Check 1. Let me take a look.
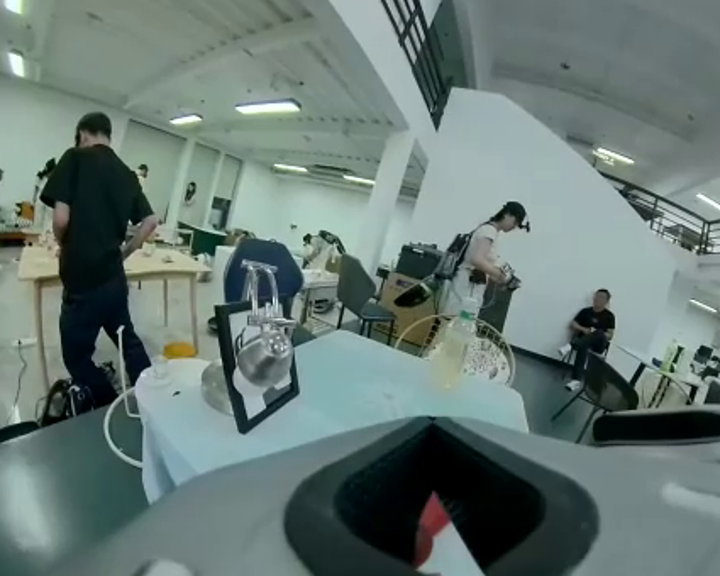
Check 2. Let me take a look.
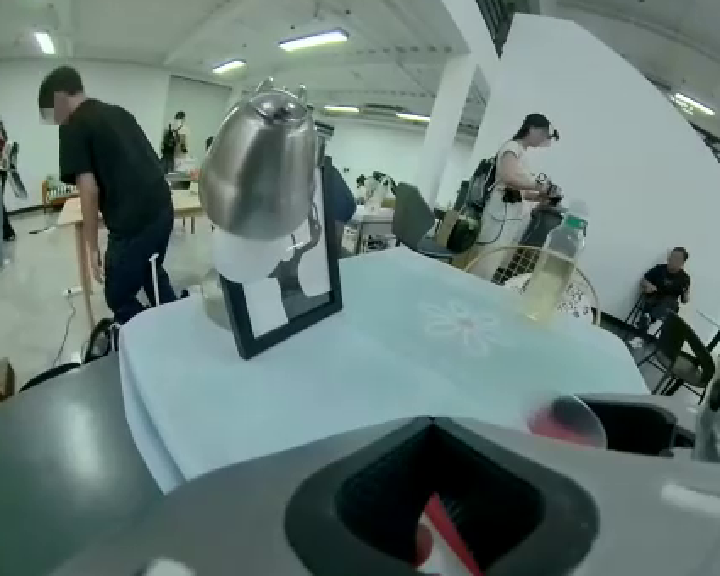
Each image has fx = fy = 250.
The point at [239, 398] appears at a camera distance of 0.7 feet.
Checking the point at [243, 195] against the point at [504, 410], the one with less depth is the point at [243, 195].
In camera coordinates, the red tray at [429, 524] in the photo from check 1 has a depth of 0.8 feet.
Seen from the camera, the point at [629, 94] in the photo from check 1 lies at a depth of 7.5 feet.
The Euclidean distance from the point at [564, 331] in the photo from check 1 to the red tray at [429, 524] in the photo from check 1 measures 11.3 feet.
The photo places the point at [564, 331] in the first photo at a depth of 8.5 feet.
